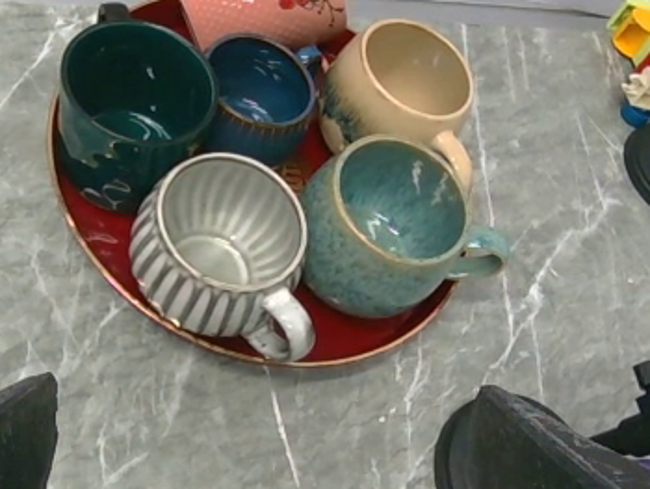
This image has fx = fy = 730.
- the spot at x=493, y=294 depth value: 0.552 m.
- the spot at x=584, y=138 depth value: 0.679 m.
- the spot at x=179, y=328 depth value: 0.427 m.
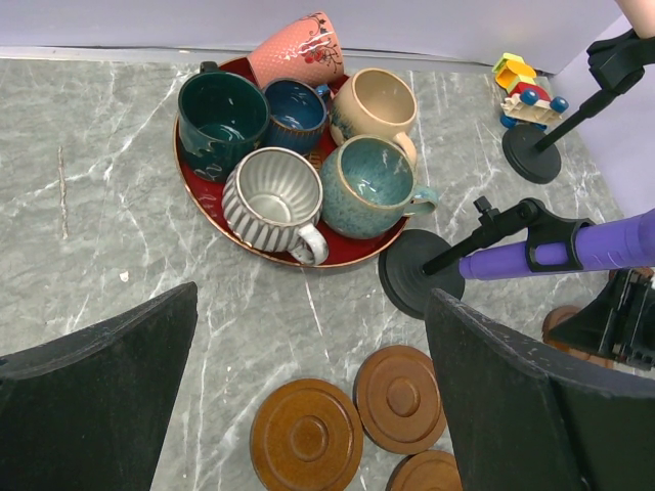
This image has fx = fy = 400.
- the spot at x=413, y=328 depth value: 0.467 m.
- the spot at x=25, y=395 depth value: 0.066 m.
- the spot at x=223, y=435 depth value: 0.362 m.
